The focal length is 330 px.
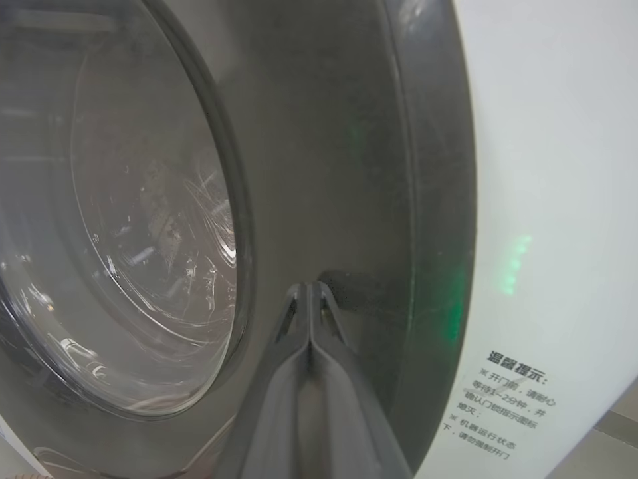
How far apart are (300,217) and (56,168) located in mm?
227

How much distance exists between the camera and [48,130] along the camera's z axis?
0.215 meters

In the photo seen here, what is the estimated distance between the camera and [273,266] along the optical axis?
0.124m

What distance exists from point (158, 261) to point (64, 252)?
9.4 cm

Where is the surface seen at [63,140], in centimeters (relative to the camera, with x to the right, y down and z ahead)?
(-18.3, -7.1, 21.8)

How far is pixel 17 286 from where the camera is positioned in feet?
0.832

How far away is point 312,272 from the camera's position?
0.117 m

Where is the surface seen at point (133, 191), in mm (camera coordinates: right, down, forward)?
(-129, -33, 217)

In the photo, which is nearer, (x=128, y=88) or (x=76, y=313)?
(x=128, y=88)

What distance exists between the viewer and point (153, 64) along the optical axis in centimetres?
16.6

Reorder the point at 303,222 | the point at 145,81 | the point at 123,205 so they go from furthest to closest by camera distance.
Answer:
the point at 123,205 > the point at 145,81 > the point at 303,222

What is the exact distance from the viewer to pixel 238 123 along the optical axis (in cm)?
11.1

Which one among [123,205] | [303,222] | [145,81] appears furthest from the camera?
[123,205]

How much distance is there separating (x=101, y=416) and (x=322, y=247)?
0.250m

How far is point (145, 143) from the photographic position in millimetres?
196

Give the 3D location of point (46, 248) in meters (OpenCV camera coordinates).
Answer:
(-0.224, 0.007, 0.250)

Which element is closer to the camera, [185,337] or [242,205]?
[242,205]

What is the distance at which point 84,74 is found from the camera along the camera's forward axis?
18.6cm

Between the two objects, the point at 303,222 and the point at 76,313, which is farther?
the point at 76,313

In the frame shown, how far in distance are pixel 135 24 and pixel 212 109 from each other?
9.2 cm

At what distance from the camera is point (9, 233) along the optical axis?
0.803 feet

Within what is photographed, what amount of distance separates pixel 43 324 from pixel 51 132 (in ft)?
0.528

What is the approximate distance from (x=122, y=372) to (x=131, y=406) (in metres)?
0.027
